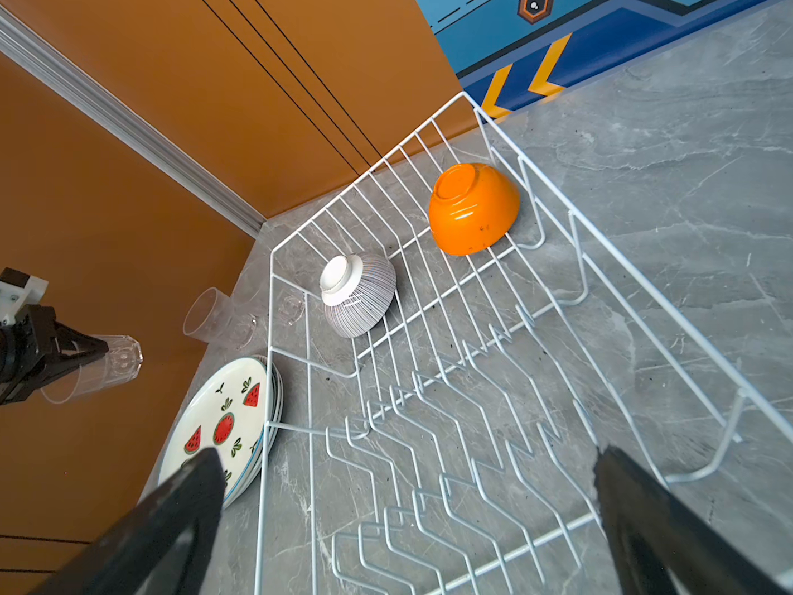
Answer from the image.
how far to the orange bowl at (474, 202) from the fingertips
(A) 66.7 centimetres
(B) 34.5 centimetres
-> B
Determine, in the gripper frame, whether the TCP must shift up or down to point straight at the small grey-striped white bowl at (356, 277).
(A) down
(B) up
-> A
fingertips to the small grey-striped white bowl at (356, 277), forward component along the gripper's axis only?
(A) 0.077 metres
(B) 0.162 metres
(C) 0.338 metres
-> C
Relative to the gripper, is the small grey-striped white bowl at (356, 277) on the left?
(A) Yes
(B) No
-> A
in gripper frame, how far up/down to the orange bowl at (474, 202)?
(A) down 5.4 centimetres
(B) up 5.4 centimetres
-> A
